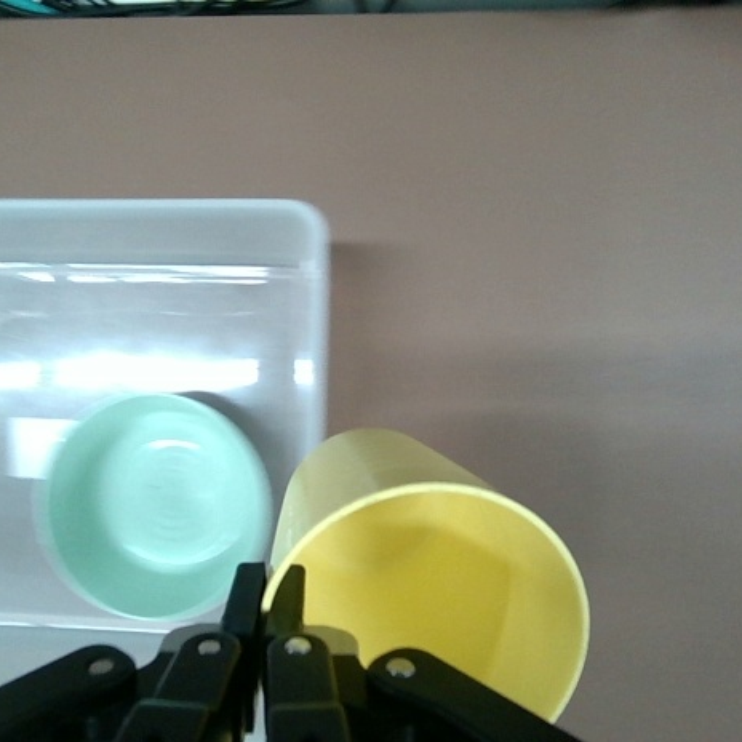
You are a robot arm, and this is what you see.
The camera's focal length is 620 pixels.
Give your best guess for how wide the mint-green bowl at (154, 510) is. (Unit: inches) 4.9 in
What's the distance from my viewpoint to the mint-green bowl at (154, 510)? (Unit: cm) 36.3 cm
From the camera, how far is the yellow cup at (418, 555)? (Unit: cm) 21.3 cm
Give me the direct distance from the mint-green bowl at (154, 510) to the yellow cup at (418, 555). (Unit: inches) 7.8 in
